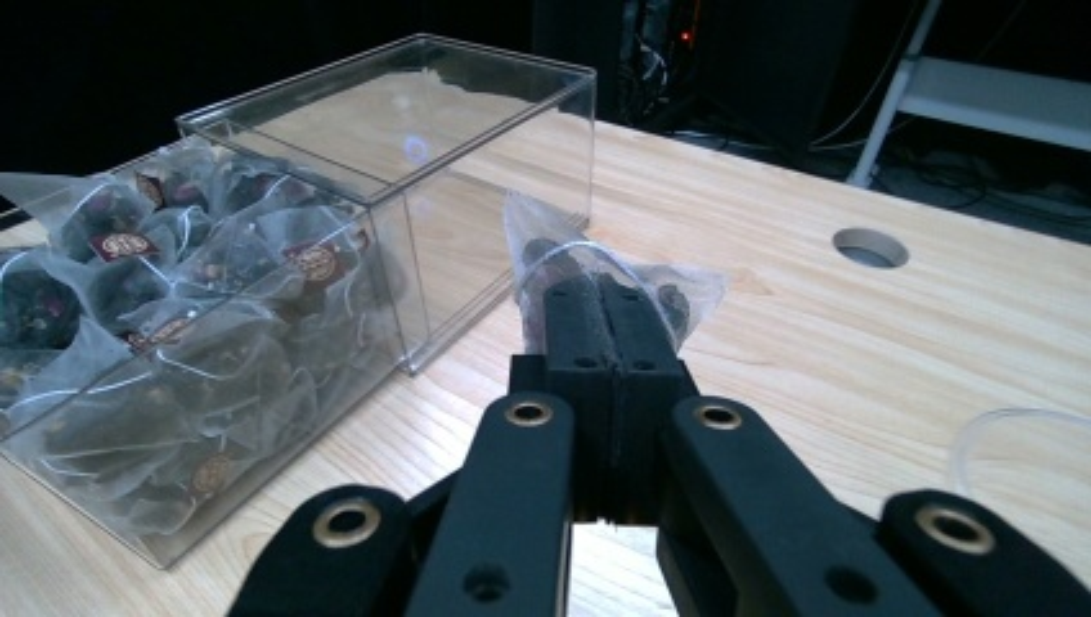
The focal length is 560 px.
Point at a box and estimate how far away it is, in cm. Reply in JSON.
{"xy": [387, 147], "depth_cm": 42.6}
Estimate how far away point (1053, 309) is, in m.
0.347
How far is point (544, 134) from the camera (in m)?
0.323
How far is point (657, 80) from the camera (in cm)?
180.3
